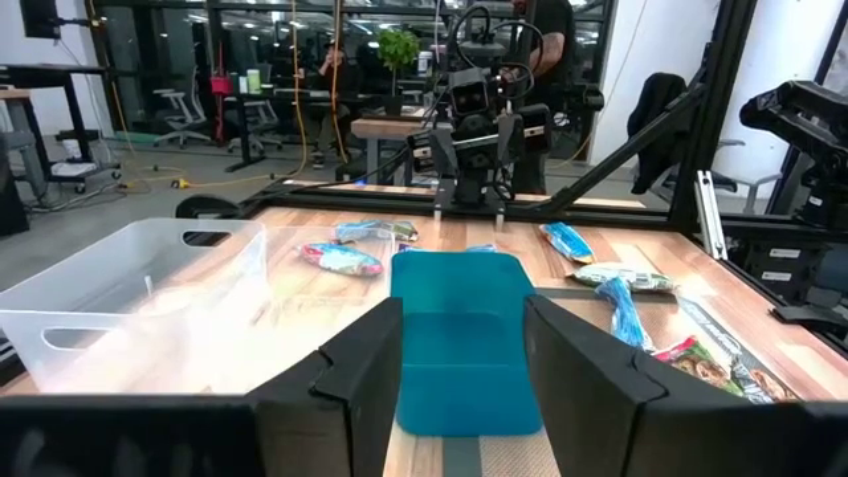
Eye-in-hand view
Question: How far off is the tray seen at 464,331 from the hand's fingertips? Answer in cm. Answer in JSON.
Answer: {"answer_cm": 32.9}

